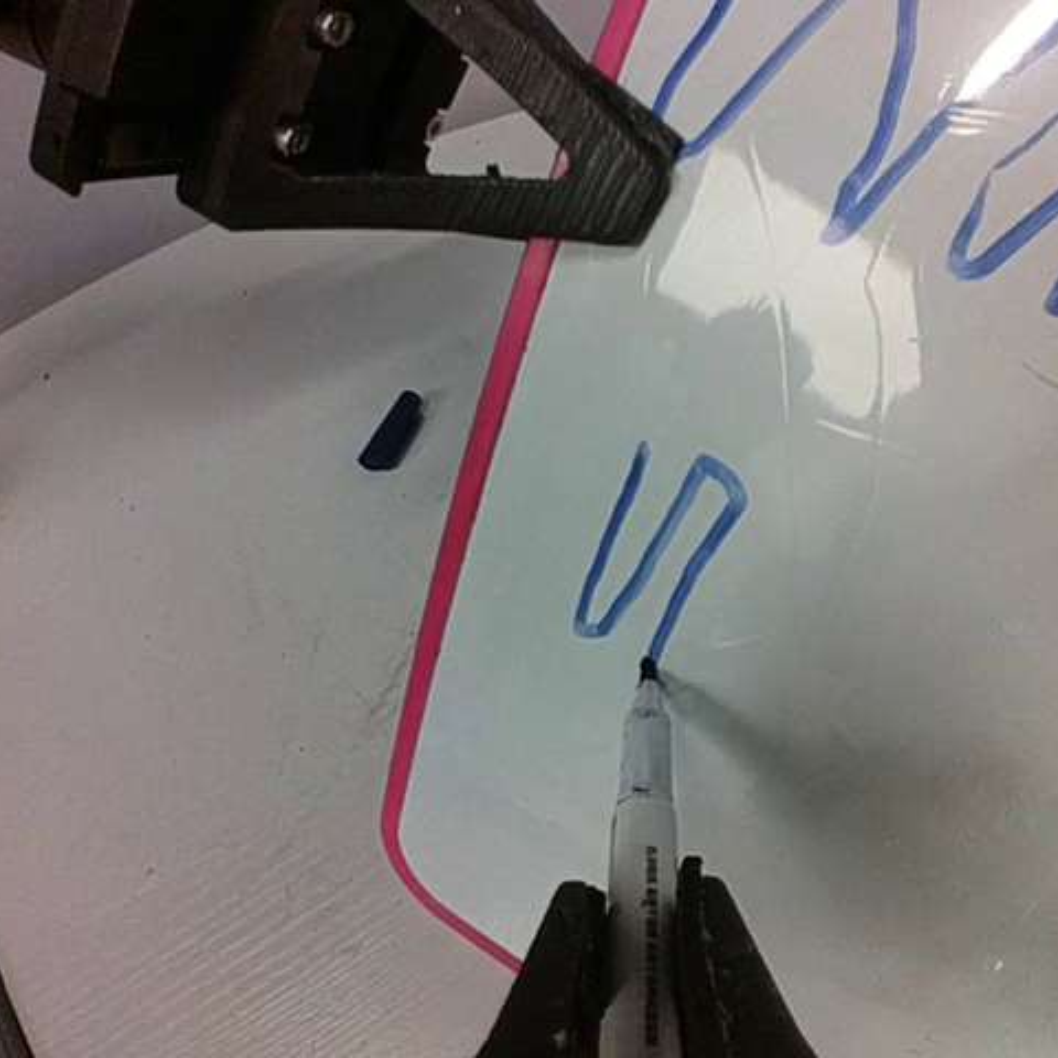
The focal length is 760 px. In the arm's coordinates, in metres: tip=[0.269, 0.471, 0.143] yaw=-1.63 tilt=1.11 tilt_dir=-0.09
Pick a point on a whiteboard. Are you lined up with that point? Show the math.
Whiteboard: at (977, 314)
Where the gripper would land, going straight down: (612, 977)
Error right in the image ≈ 0.046 m
Error up in the image ≈ 0.071 m
Image right, in the arm's axes = (cos(yaw), sin(yaw)) = (cos(-1.63), sin(-1.63)) = (-0.059, -0.998)
Image up, in the arm's axes = (-sin(yaw), cos(yaw)) = (0.998, -0.059)
Move = error right × image right + error up × image up = 0.046 × (-0.059, -0.998) + 0.071 × (0.998, -0.059) = (0.068, -0.050) m
New position = tip + move = (0.269, 0.471) + (0.068, -0.050) = (0.337, 0.421) m
Length of the move = √(0.068² + (-0.050)²) = 0.084 m
Lined up (within 0.02 m)? 0.084 ≥ 0.02, so no
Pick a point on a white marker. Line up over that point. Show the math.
White marker: at (640, 1019)
Where the gripper would land, going straight down: (612, 977)
Error right in the image ≈ -0.003 m
Error up in the image ≈ -0.015 m
Image right, in the arm's axes = (cos(yaw), sin(yaw)) = (cos(-1.63), sin(-1.63)) = (-0.059, -0.998)
Image up, in the arm's axes = (-sin(yaw), cos(yaw)) = (0.998, -0.059)
Move = error right × image right + error up × image up = -0.003 × (-0.059, -0.998) + (-0.015) × (0.998, -0.059) = (-0.015, 0.004) m
New position = tip + move = (0.269, 0.471) + (-0.015, 0.004) = (0.254, 0.475) m
Length of the move = √((-0.015)² + 0.004²) = 0.016 m
Lined up before the move (within 0.02 m)? 0.016 < 0.02, so yes
